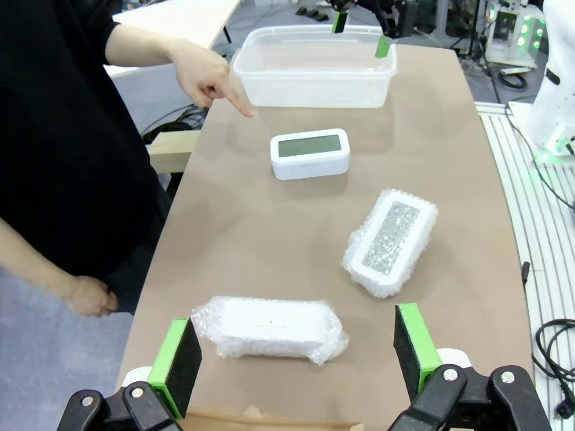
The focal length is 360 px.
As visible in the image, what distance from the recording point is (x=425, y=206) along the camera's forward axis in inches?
19.25

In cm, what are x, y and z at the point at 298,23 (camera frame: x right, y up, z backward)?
(8.8, 158.6, -272.0)

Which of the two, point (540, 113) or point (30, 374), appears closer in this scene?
point (540, 113)

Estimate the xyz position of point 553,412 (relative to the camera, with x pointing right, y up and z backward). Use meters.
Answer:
(0.468, -0.346, -0.447)

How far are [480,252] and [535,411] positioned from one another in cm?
50.4

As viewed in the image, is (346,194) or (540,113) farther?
(540,113)

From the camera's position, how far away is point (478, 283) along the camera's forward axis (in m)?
0.486

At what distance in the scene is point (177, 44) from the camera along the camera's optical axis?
0.535 metres

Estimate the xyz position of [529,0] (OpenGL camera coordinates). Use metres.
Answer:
(1.864, 1.670, -2.001)

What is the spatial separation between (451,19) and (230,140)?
2433 millimetres

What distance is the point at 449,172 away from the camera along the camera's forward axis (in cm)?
61.1

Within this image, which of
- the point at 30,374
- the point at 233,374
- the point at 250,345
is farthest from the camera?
the point at 30,374

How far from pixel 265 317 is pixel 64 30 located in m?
0.544

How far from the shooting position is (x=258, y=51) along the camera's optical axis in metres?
0.786

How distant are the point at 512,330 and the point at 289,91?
593 mm

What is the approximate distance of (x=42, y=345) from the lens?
1.446 m

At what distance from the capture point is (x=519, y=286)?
0.470 meters

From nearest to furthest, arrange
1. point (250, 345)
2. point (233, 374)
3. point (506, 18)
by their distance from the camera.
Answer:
point (250, 345), point (233, 374), point (506, 18)

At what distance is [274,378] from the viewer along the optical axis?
450 millimetres

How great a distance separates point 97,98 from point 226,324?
0.455 meters

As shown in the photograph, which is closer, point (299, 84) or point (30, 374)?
point (299, 84)

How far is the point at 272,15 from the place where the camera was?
9.464 feet

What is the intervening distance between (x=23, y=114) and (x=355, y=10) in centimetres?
311.9
